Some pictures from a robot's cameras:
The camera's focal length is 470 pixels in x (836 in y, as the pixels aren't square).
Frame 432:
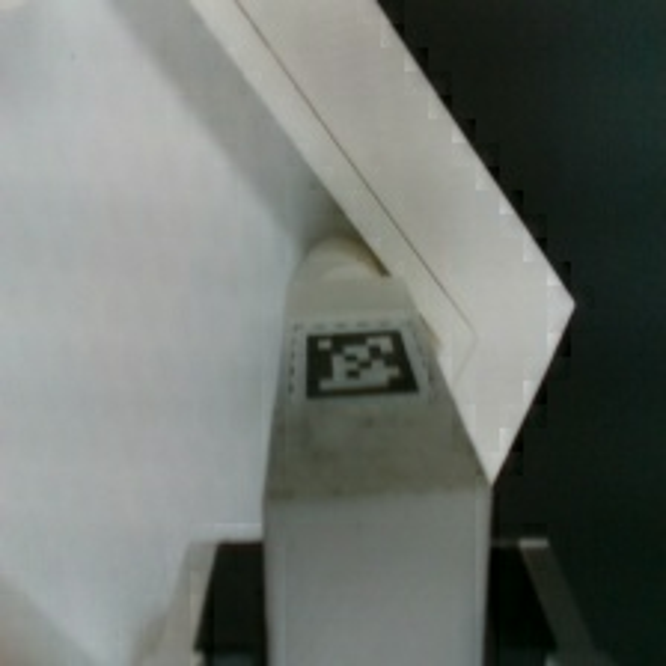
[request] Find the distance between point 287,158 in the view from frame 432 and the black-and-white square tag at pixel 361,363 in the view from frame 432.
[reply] ~2.9 inches
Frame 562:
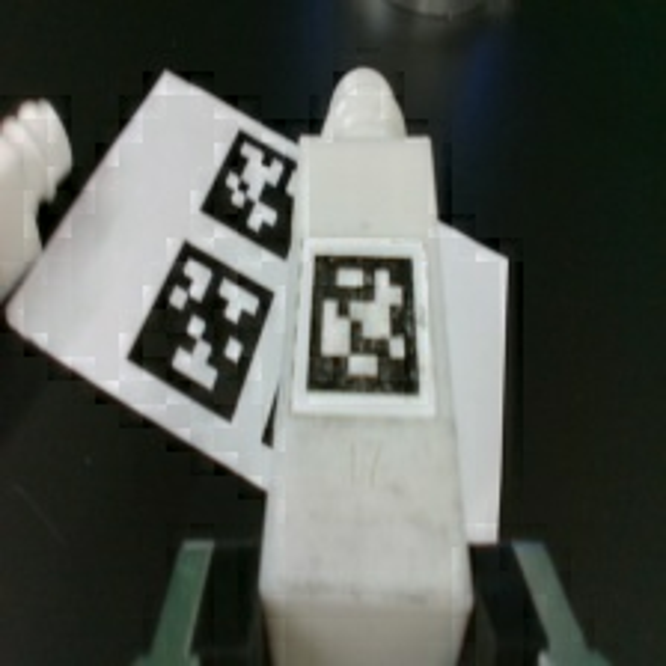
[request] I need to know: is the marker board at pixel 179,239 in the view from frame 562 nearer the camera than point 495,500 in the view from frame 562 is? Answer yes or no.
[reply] no
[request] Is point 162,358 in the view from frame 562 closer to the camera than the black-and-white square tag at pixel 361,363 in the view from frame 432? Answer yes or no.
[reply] no
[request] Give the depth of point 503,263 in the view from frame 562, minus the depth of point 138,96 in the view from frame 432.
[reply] 4.6 inches
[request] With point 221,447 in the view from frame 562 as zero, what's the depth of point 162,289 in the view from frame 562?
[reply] ~1.1 inches
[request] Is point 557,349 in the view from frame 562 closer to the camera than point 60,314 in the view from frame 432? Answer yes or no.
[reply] no
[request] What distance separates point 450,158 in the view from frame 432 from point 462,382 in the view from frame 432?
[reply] ~1.4 inches
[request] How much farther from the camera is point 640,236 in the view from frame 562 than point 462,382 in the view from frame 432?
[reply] 6.1 inches
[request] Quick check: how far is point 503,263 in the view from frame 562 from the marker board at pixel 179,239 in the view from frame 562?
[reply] ~6.7 inches
